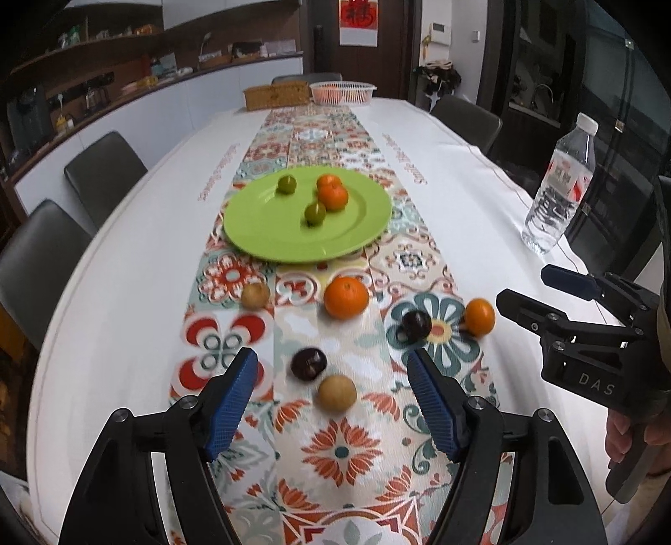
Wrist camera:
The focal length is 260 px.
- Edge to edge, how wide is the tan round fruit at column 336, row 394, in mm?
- 28 mm
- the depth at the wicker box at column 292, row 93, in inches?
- 30.8 in
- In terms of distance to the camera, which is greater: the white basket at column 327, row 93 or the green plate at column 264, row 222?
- the white basket
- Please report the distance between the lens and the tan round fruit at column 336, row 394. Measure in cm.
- 17.0 cm
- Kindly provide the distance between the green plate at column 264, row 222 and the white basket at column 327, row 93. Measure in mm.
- 794 mm
